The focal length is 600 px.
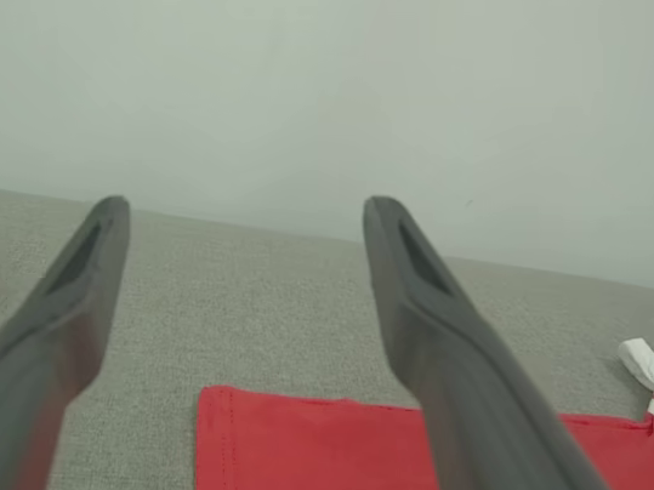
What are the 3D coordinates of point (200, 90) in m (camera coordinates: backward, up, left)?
(-0.582, 0.157, 0.129)

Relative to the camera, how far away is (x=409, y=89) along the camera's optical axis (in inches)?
24.46

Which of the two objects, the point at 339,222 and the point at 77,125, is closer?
the point at 77,125

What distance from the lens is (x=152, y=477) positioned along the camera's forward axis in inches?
10.22

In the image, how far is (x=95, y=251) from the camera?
88mm

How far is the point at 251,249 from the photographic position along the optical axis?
1.492 feet

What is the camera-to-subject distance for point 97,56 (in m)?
0.545

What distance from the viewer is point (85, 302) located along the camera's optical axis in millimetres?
79

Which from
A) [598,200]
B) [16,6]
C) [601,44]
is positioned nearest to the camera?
[16,6]

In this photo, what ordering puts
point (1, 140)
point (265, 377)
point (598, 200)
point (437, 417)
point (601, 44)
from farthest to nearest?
1. point (598, 200)
2. point (601, 44)
3. point (1, 140)
4. point (265, 377)
5. point (437, 417)

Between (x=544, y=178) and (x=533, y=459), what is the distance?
0.683 m

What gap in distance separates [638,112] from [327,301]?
47.1cm

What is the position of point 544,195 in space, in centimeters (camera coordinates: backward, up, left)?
(-72.0, 5.9, -24.5)

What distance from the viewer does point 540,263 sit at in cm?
77.0

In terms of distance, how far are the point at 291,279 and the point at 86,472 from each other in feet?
0.670

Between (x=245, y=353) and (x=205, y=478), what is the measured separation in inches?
3.36

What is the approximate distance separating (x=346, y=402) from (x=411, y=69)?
39.4 centimetres

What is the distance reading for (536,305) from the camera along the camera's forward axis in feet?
1.630

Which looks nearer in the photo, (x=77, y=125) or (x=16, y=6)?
(x=16, y=6)

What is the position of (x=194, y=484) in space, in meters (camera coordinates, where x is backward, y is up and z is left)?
(-0.263, -0.102, 0.057)

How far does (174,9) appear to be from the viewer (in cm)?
53.5

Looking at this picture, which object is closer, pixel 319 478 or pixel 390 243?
pixel 390 243

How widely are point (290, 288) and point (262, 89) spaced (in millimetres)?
263
